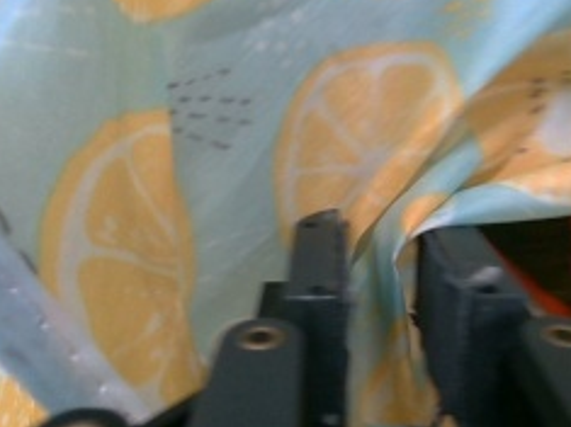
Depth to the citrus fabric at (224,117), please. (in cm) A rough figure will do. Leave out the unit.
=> 13
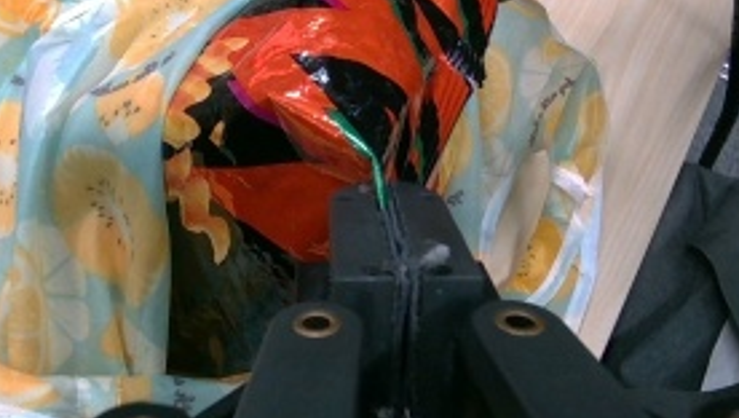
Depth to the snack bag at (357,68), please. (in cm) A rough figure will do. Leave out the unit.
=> 12
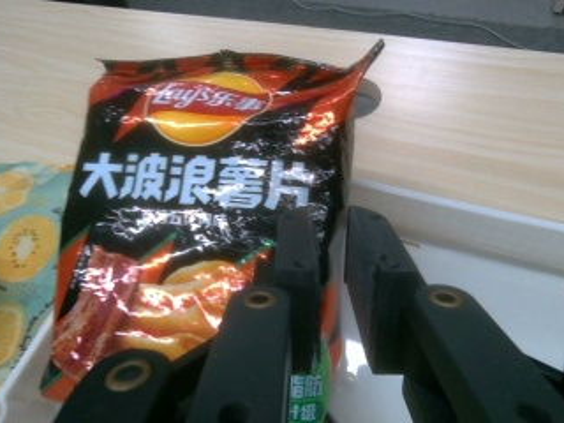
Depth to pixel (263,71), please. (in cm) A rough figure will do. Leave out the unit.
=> 19
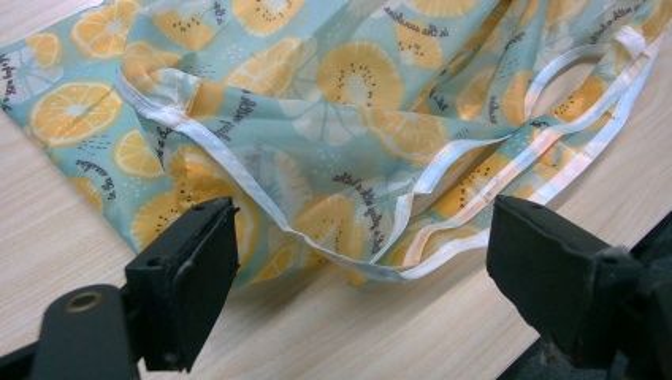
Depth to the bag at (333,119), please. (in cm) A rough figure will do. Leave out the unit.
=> 14
